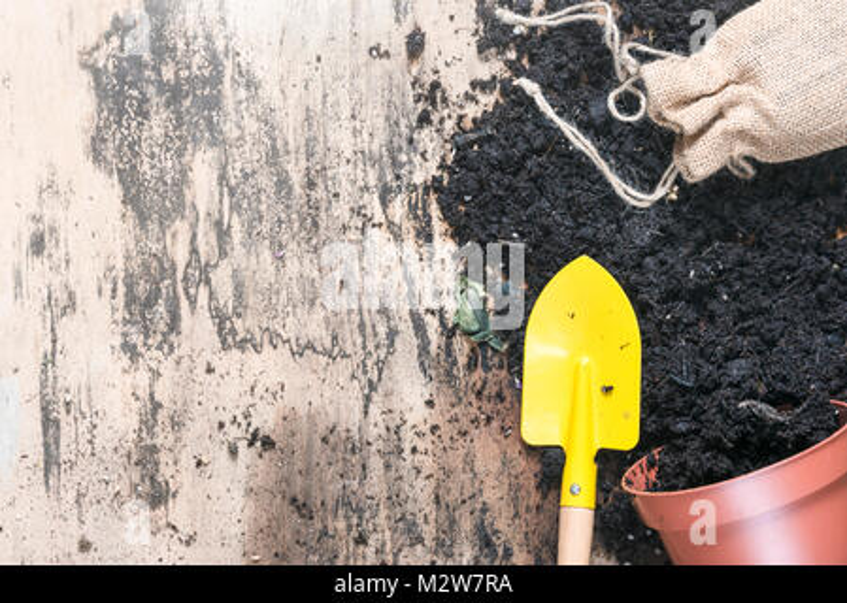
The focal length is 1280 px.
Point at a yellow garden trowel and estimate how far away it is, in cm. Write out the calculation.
Location: (581, 389)
Edge pixels: (574, 562), (585, 257)
Apparent span = sqrt((585 - 574)^2 + (562 - 257)^2) = 305 px
Real span: about 12.4 cm
Distance = focal length * real span / apparent span = 1280 * 12.4 / 305 = 52.0 cm
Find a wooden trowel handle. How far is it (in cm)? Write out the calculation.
Location: (574, 536)
Edge pixels: (572, 564), (576, 507)
Apparent span = sqrt((576 - 572)^2 + (564 - 507)^2) = 57 px
Real span: about 2.2 cm
Distance = focal length * real span / apparent span = 1280 * 2.2 / 57 = 49.4 cm
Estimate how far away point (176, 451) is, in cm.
54.2
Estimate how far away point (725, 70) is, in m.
0.498
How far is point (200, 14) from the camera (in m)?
0.540
